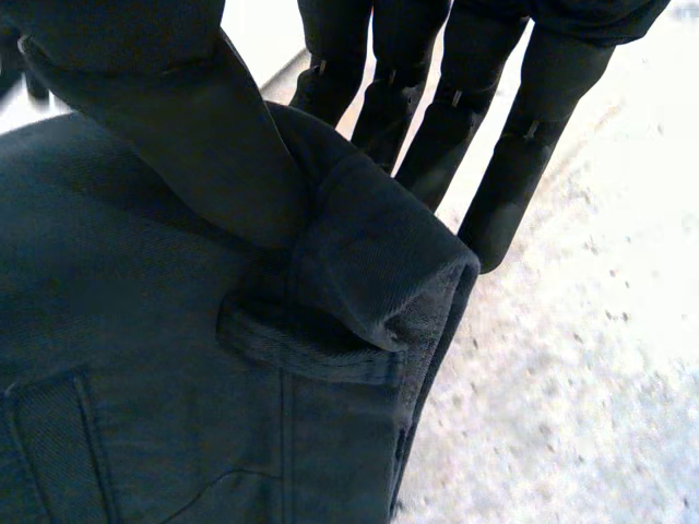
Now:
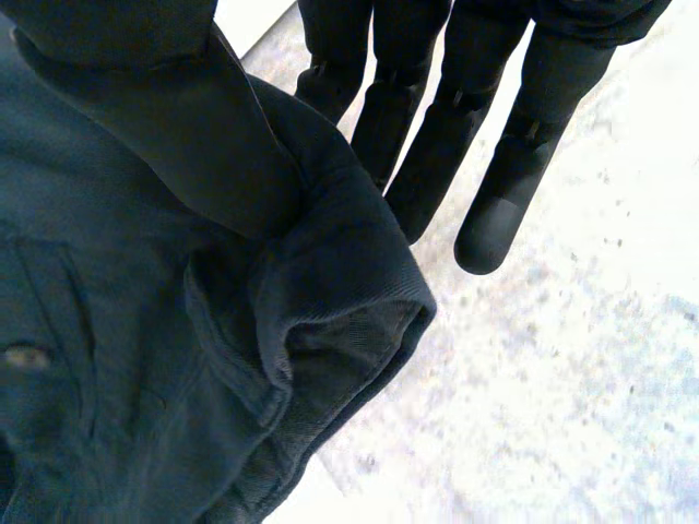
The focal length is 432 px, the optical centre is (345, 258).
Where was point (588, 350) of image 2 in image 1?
[618, 453]
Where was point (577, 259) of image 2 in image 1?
[581, 339]
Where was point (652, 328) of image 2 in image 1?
[689, 416]
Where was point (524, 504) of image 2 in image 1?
out of view
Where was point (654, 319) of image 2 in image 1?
[688, 404]
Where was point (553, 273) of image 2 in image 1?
[556, 358]
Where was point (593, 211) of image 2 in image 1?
[588, 284]
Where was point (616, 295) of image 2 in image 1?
[636, 378]
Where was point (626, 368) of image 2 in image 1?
[670, 472]
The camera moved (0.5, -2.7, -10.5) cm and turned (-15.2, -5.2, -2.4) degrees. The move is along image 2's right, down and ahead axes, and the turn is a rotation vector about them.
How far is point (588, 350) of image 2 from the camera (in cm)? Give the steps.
In image 1: (618, 453)
Lens distortion: small
Corrected for the turn = (618, 453) rotated by (15.2, 5.2, 2.4) degrees = (644, 346)
Shift in x = 644 - 588 = 56 px
Pixels from centre = 644 - 345 = 299 px
Depth = (focal length * move right - pixels from centre * move ahead) / shift = (432 * 0.5 - 299 * (-10.5)) / 56 = (216 - (-3139.5)) / 56 = 3355.5 / 56 = 59.9 cm
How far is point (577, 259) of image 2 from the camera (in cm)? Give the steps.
In image 1: (581, 339)
Lens distortion: small
Corrected for the turn = (581, 339) rotated by (15.2, 5.2, 2.4) degrees = (629, 236)
Shift in x = 629 - 577 = 52 px
Pixels from centre = 629 - 345 = 284 px
Depth = (focal length * move right - pixels from centre * move ahead) / shift = (432 * 0.5 - 284 * (-10.5)) / 52 = (216 - (-2982)) / 52 = 3198 / 52 = 61.5 cm
